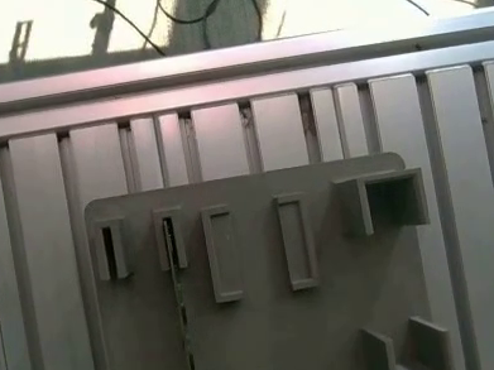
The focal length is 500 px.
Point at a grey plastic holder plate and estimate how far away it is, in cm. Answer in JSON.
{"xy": [283, 288], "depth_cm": 31.5}
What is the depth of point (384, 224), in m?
0.32
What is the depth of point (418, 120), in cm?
32.9
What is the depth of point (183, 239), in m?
0.31
